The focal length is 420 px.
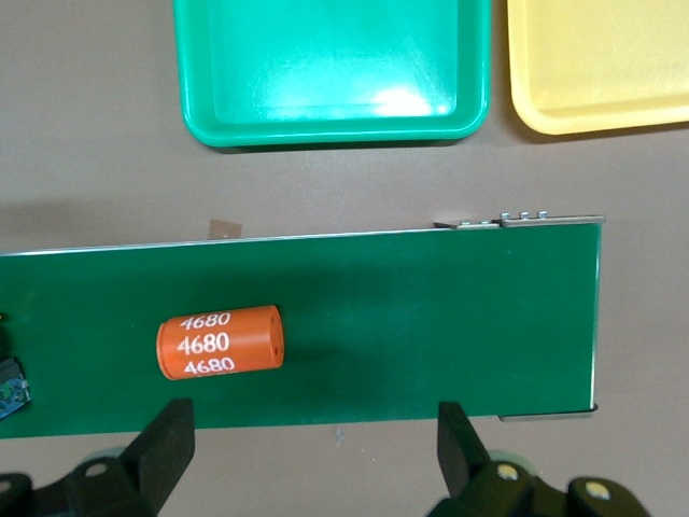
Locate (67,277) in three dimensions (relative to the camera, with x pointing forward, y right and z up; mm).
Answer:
(310, -210, -13)

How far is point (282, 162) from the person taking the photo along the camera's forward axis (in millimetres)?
369

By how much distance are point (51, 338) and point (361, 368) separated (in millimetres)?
240

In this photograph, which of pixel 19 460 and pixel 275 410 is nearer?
pixel 275 410

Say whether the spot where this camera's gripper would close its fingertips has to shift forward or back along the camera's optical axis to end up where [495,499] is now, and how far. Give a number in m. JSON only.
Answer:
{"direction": "back", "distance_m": 0.069}

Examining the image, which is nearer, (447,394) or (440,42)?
(447,394)

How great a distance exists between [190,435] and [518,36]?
356mm

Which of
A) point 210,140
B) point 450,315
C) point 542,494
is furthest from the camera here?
point 210,140

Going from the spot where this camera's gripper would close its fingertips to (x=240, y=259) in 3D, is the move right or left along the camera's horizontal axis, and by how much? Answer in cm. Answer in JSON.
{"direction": "left", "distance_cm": 6.8}

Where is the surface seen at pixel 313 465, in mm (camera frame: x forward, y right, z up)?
(414, -33, -205)

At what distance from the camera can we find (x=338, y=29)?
0.35m

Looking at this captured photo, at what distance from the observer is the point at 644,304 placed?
387 mm

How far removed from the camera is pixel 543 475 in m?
0.41

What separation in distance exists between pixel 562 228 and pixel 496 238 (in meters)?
0.05

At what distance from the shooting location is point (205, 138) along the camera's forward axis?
1.123ft

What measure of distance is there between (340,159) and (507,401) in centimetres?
24.4

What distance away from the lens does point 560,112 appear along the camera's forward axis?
351 millimetres

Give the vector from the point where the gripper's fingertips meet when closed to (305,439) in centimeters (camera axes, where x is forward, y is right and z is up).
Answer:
(24.5, -3.1, -11.7)

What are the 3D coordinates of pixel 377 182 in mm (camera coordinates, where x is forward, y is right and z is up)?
(371, 27, 69)

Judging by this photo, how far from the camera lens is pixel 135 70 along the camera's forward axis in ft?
1.17

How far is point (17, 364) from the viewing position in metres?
0.32

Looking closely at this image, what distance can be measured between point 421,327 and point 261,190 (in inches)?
7.24

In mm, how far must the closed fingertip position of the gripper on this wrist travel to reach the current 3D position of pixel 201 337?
127

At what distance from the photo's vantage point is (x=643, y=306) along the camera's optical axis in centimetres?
38.8

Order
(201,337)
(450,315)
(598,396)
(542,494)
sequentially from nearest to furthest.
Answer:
(542,494)
(201,337)
(450,315)
(598,396)

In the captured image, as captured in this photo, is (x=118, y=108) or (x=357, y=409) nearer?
(x=357, y=409)

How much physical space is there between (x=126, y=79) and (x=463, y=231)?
0.31 m
